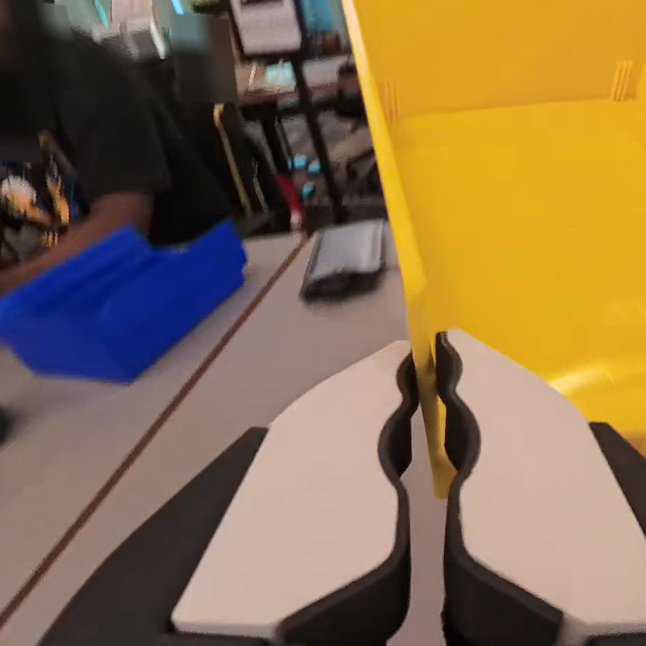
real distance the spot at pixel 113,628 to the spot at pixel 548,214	27 cm
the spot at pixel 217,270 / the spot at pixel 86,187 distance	40 cm
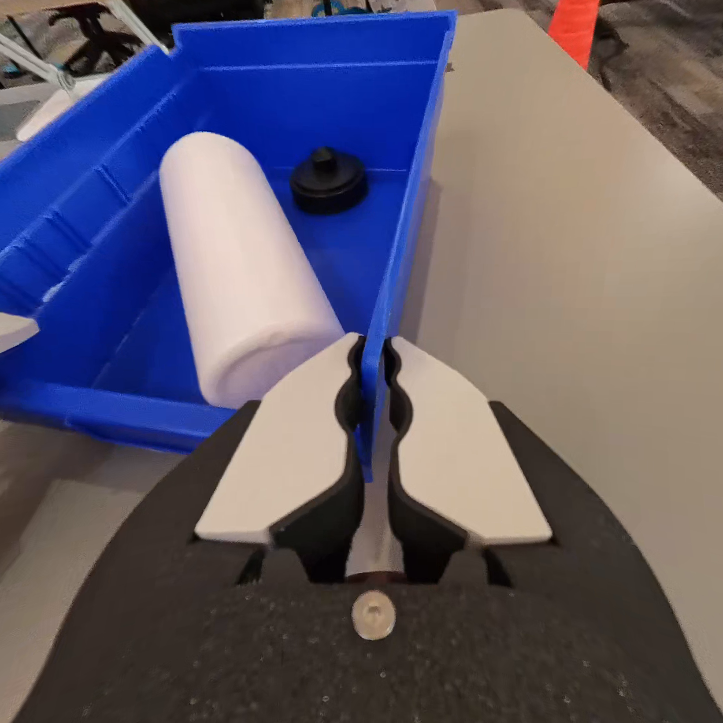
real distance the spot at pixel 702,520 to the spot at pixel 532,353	11 cm
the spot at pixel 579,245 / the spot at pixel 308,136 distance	24 cm
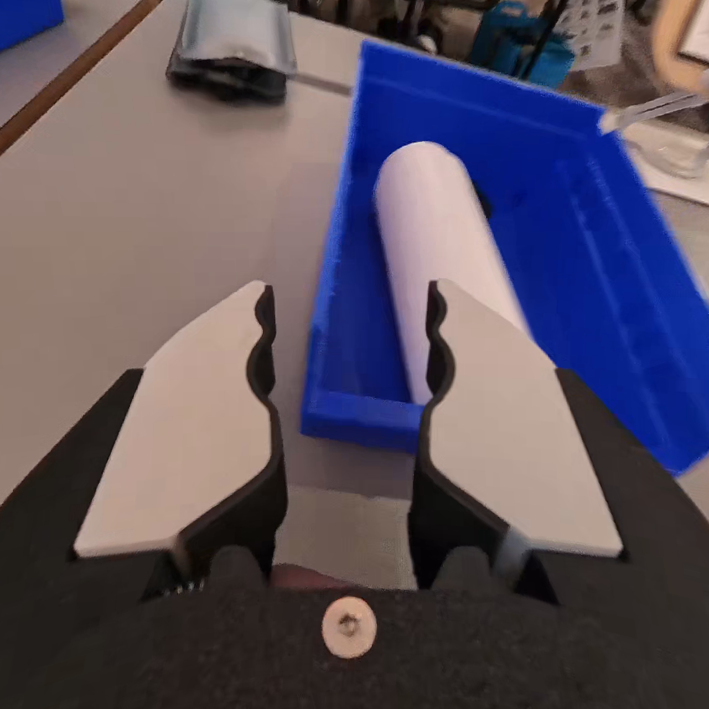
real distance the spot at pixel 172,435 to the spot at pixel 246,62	43 cm
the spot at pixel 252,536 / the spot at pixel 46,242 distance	30 cm
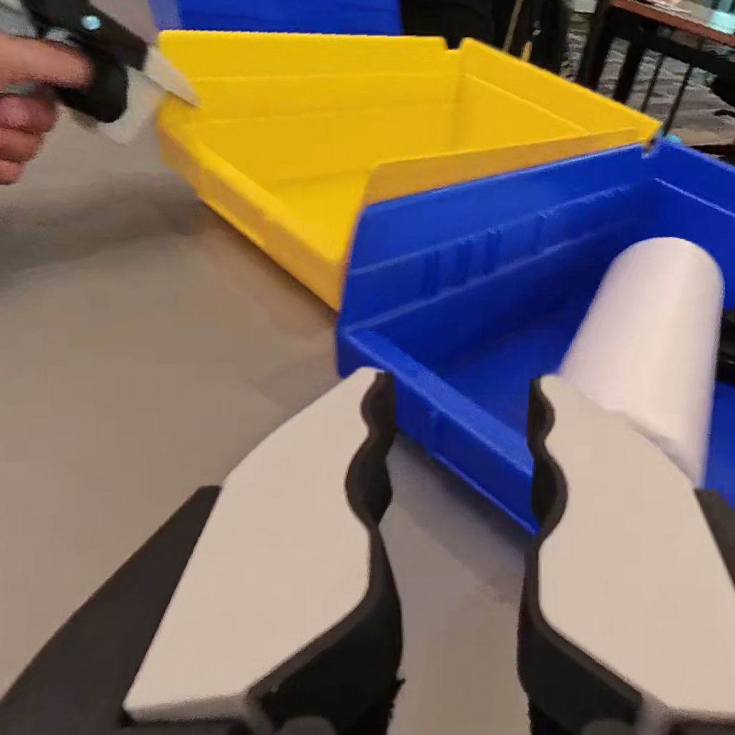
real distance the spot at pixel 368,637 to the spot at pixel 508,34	153 cm
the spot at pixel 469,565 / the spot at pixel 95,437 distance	17 cm
